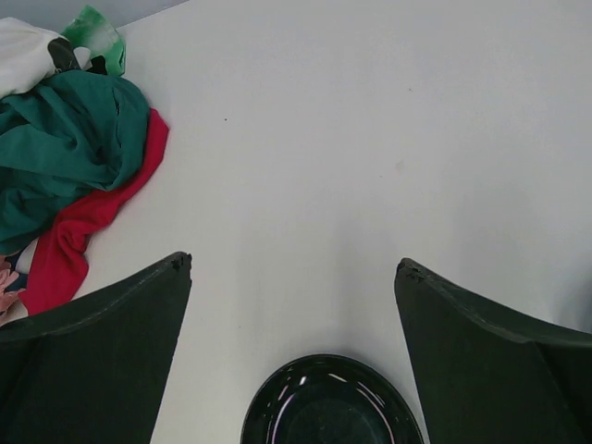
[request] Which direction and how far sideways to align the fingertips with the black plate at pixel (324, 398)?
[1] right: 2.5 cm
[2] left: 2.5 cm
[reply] [1]
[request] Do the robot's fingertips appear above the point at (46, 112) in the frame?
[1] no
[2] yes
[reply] [1]
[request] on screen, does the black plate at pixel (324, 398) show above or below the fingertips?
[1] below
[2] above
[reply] [1]
